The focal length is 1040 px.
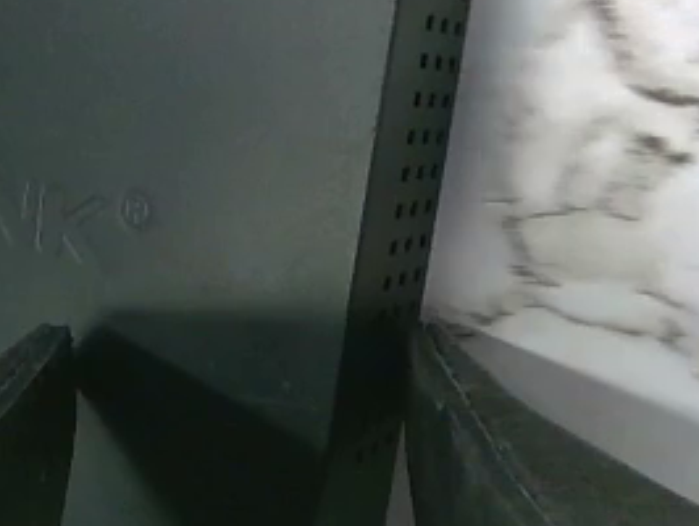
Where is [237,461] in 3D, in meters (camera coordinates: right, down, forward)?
(-0.015, 0.027, 0.141)

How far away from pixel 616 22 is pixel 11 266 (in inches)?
3.71

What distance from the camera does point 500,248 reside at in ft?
0.483

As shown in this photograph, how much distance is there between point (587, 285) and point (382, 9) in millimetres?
47

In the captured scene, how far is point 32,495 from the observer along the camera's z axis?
115mm

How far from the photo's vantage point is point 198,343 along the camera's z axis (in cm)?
14.1

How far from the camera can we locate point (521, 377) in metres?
0.148

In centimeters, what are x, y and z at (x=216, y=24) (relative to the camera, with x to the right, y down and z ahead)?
(-1.8, -3.1, 13.4)

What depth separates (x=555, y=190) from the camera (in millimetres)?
143

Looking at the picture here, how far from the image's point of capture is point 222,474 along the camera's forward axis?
0.142m

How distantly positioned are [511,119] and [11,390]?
0.075m

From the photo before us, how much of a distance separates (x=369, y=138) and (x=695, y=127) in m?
0.042

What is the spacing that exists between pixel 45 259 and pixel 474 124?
2.59 inches

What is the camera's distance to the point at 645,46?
13.5 centimetres

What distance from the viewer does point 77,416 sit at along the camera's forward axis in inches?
6.01

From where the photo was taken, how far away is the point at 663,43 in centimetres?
13.4

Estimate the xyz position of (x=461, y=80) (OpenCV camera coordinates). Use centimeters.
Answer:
(1.6, -2.6, 14.7)
